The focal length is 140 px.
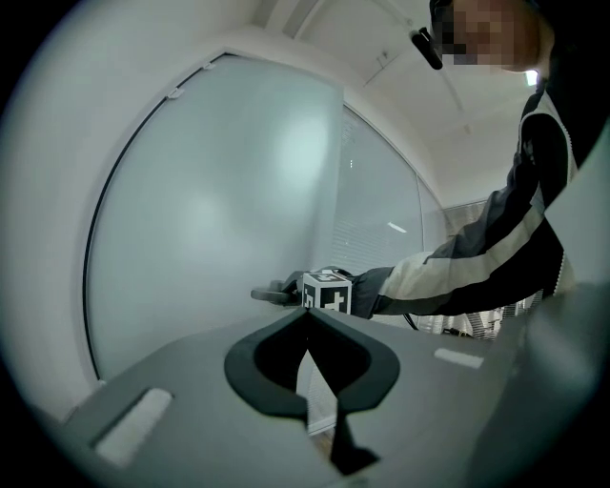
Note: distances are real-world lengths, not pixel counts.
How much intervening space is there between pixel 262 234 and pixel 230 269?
162 mm

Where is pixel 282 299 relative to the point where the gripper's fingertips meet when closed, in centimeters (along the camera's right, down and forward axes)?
(-6.5, 9.0, 23.0)

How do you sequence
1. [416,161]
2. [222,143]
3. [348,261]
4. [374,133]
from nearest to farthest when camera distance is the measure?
[222,143] < [348,261] < [374,133] < [416,161]

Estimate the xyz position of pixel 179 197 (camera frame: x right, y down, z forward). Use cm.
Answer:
(-41.4, -14.6, 37.4)

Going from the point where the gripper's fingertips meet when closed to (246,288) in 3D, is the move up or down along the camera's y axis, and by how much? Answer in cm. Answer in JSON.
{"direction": "down", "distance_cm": 10.5}

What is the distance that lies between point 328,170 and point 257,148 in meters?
0.336

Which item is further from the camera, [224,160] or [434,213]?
[434,213]

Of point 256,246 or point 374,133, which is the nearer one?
point 256,246

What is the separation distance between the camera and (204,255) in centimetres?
40.6

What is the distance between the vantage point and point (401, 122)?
124.3cm

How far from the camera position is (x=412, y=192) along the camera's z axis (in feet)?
3.632

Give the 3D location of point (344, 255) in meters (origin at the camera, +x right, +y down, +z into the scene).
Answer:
(0.180, 0.064, 0.649)

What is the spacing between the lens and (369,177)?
31.42 inches

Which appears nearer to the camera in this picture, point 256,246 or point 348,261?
point 256,246

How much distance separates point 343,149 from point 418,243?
1005 millimetres

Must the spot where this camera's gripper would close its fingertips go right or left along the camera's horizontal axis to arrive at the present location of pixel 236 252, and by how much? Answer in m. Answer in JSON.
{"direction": "left", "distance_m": 0.238}

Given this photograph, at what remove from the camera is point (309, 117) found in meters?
0.642

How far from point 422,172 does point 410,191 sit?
657mm

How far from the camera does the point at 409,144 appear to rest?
123.9cm

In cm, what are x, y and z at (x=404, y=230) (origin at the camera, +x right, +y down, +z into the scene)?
(73.9, -8.9, 94.9)

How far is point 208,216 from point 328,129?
0.767 metres

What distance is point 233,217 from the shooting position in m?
0.456

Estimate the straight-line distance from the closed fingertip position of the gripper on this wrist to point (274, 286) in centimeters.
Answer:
42.5

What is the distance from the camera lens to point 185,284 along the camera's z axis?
36.9 centimetres

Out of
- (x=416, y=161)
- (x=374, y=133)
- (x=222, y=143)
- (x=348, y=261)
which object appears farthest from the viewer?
(x=416, y=161)

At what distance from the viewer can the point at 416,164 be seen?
4.180ft

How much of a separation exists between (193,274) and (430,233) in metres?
1.911
